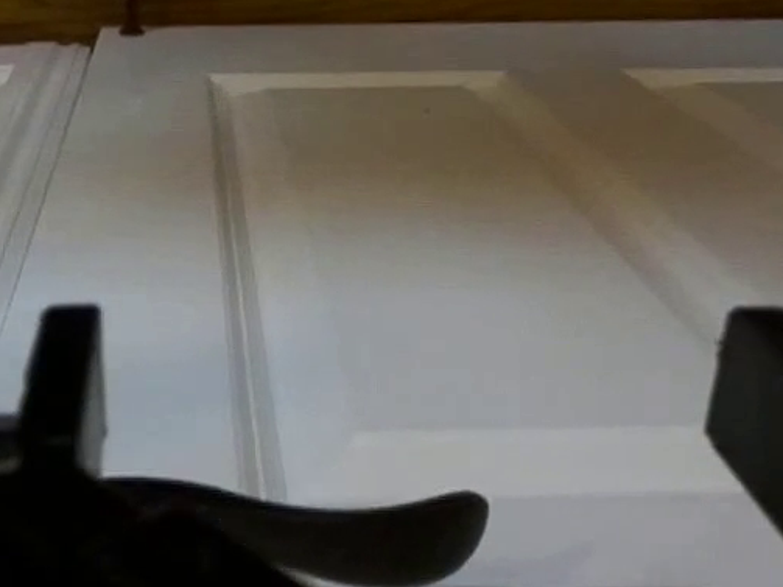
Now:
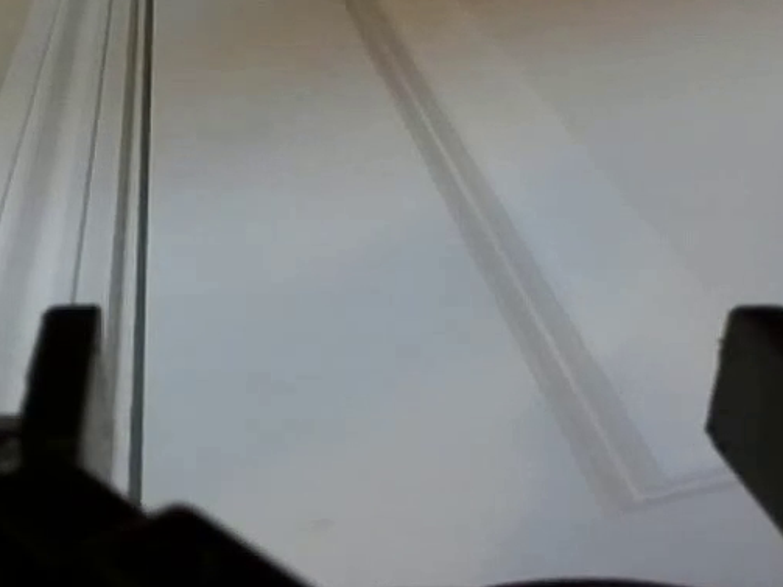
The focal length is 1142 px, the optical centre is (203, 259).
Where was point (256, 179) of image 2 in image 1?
[113, 310]
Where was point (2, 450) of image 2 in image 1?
on the gripper
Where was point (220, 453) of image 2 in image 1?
hidden
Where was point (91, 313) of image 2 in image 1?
on the gripper
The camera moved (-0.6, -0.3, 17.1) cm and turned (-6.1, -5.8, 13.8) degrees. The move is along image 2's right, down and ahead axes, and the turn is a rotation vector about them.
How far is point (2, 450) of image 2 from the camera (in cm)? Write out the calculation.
Match in image 1: it moves with the camera, so can't triangulate
Estimated depth ≈ 11.6 cm
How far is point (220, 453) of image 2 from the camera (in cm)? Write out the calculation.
Match in image 1: hidden, so can't triangulate
Estimated depth ≈ 28.8 cm
